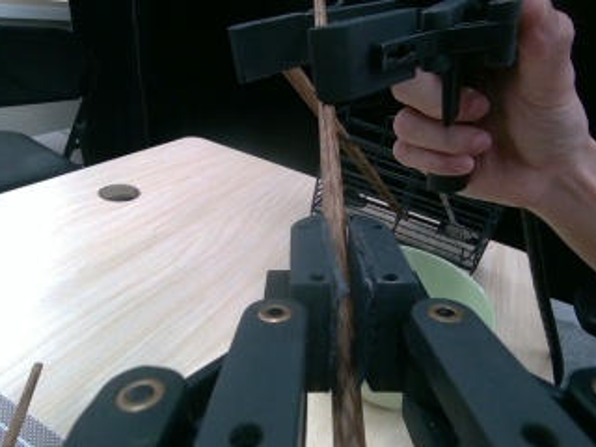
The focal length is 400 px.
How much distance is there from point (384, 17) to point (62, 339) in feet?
1.008

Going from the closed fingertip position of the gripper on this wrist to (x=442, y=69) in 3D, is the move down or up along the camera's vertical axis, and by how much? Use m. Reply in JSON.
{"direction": "up", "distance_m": 0.070}

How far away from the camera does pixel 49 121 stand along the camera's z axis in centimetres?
158.1

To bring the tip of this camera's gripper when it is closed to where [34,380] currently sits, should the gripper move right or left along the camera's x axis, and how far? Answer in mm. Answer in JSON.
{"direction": "left", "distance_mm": 162}

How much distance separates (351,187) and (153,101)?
3.951 ft

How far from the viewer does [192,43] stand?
4.386ft

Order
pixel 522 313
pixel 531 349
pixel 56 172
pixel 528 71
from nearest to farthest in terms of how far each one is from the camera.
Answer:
pixel 528 71 → pixel 531 349 → pixel 522 313 → pixel 56 172

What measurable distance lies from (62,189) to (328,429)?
420 millimetres

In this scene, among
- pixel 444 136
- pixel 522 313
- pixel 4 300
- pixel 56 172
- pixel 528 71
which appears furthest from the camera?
pixel 56 172

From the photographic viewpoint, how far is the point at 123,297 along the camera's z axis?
1.158 feet

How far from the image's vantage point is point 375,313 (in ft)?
0.251

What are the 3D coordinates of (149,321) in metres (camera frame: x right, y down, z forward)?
(-0.123, 0.081, 0.334)

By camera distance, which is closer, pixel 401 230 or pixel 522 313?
pixel 522 313

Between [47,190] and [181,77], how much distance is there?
3.432 ft

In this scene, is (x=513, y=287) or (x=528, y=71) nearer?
(x=528, y=71)

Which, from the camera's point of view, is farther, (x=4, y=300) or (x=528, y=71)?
(x=4, y=300)

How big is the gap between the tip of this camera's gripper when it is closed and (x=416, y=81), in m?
0.132

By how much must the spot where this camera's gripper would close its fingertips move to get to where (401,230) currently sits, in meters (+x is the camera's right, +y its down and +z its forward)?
(0.126, 0.002, 0.421)

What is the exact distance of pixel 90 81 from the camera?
3.188 ft

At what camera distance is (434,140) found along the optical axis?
0.713 feet

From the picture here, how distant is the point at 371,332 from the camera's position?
0.255ft

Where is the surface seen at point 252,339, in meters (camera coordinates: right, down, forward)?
(-0.007, 0.018, 0.064)

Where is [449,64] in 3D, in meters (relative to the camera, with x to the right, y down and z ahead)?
(0.063, -0.066, 0.167)

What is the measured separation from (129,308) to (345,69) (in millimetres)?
285

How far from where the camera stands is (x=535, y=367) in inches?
14.55

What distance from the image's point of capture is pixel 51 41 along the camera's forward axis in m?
0.807

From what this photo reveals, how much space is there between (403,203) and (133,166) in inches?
15.14
